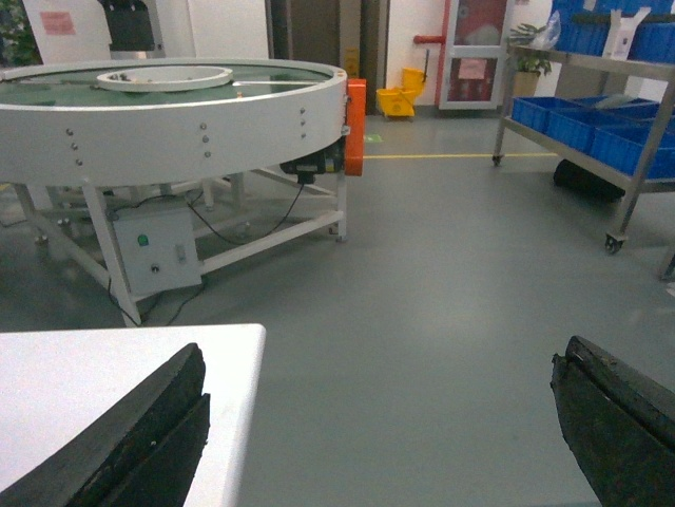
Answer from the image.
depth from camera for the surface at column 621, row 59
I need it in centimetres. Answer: 237.8
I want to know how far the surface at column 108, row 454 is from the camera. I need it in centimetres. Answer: 7.1
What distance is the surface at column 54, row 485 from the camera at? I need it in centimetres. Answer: 6.6
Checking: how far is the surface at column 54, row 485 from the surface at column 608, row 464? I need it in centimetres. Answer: 9.8
